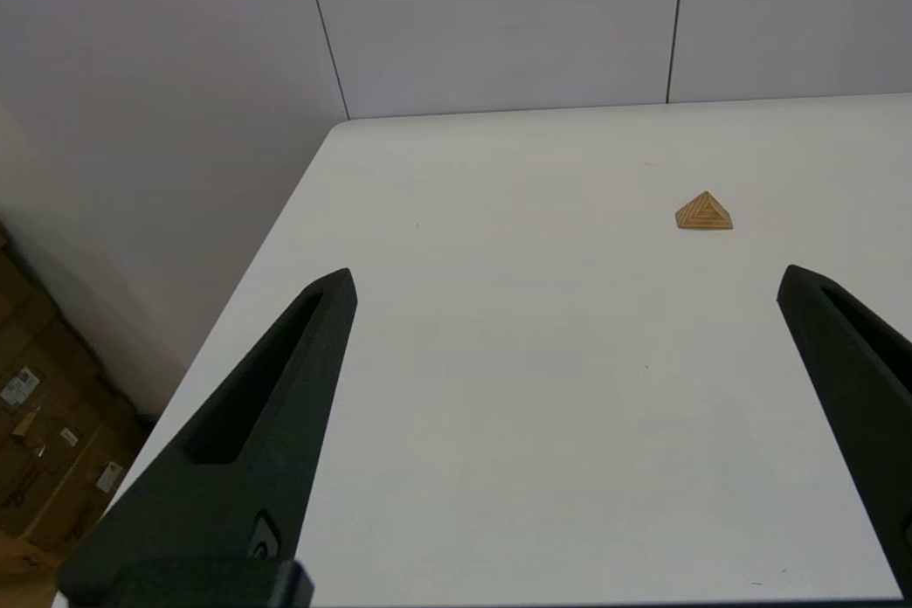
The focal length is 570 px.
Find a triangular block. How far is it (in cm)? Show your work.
Location: (705, 213)
Opposite edges: (679, 210), (725, 210)
Apparent size = 725 - 679 = 46 px
True size ~ 4.0 cm
Distance = focal length * true size / apparent size = 570 * 4.0 / 46 = 49.6 cm
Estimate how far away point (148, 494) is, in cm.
6.6
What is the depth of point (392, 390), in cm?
37.2
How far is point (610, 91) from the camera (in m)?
0.687
